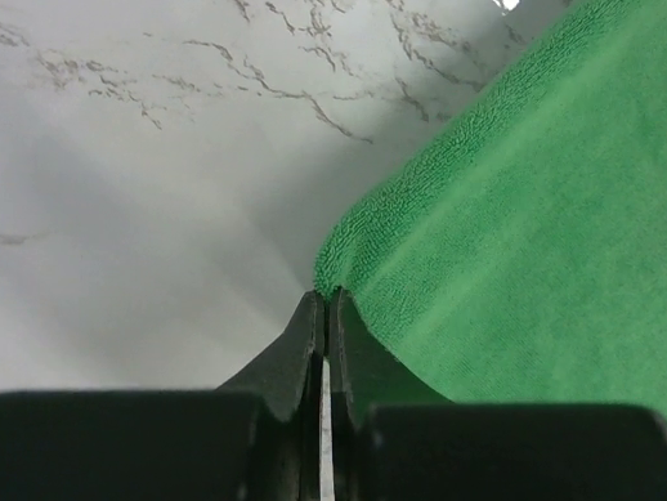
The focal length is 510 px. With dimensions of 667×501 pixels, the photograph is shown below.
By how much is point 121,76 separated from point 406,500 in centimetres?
16.1

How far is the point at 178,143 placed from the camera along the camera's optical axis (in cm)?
16.5

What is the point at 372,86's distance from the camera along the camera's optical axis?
177 mm

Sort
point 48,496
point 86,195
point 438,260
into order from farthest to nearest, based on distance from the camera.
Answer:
point 438,260
point 86,195
point 48,496

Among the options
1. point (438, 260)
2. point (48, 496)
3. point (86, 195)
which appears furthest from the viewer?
point (438, 260)

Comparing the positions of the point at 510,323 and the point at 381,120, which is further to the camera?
the point at 510,323

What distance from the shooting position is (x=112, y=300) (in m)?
0.172

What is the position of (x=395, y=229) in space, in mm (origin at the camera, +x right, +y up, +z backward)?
(20, 7, -165)

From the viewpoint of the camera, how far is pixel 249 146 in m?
0.171

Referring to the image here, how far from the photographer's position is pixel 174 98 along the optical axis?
6.38 inches

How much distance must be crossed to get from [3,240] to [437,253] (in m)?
0.144

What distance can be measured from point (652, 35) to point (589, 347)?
0.416ft

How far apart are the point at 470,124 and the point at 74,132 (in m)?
0.127

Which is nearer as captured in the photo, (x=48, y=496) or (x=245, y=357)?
(x=48, y=496)

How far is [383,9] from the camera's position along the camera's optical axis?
17.2cm

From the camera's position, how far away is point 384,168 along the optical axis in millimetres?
185

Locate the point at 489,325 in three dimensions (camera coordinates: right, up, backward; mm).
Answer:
(62, -29, -200)

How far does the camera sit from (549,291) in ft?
0.673

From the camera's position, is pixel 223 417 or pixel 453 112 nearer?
pixel 223 417

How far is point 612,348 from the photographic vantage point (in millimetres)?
220

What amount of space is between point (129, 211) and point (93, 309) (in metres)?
0.036

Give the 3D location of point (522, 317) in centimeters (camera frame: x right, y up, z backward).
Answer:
(7.6, -2.7, -20.4)

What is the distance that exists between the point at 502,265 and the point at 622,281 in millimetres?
61
